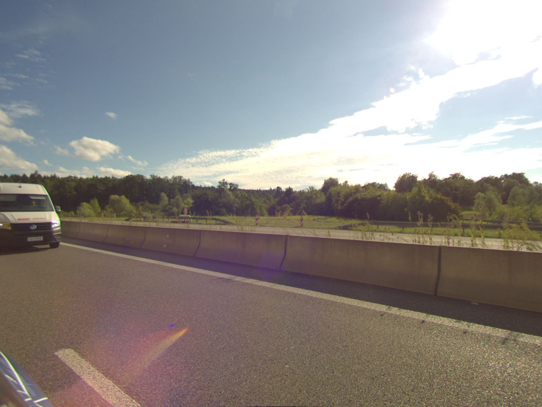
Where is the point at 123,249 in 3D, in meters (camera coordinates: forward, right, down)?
(13.22, -5.67, 1.70)

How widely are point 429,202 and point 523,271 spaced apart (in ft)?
107

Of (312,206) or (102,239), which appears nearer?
(102,239)

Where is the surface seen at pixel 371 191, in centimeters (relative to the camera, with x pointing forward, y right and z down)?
(4970, 1490, -167)

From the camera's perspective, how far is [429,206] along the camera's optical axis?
34566 millimetres

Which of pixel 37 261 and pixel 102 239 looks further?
pixel 102 239

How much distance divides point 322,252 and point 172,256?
5.49 m

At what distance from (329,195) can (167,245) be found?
49108 millimetres

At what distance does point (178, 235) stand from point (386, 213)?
112ft

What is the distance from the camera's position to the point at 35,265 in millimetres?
9464

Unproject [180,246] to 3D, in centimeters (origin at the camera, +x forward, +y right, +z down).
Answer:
(1115, -295, 136)

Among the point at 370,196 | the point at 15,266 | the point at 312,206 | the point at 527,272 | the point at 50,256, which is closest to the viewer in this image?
the point at 527,272

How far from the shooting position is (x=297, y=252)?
7816mm

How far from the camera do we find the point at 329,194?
5872 cm

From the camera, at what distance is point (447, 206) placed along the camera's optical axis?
35056 millimetres

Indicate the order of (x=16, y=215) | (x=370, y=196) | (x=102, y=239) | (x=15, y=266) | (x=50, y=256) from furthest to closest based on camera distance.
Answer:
(x=370, y=196) → (x=102, y=239) → (x=16, y=215) → (x=50, y=256) → (x=15, y=266)

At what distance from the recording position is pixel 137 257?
34.8ft

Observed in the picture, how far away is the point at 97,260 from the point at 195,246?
9.22 ft

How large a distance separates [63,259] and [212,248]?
15.0ft

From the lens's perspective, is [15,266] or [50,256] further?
[50,256]

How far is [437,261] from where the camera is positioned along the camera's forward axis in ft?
18.8

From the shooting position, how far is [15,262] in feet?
33.5

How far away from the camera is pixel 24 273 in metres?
8.35
